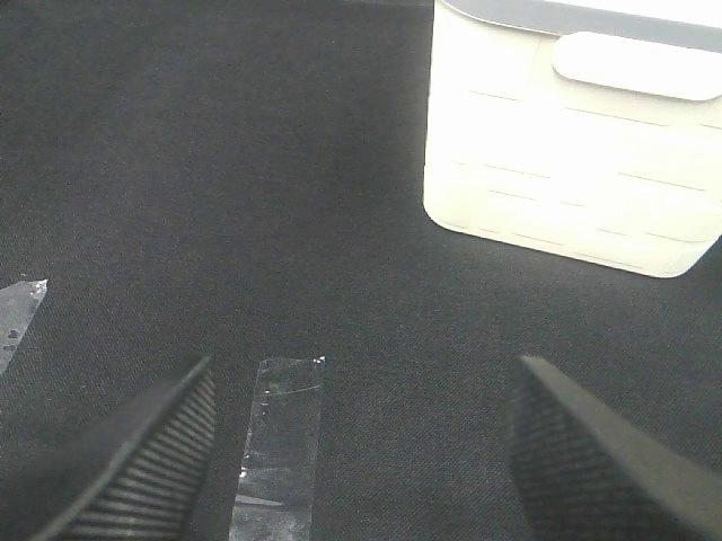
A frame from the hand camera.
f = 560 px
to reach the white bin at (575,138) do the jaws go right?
yes
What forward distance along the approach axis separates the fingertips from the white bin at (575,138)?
9.5 in
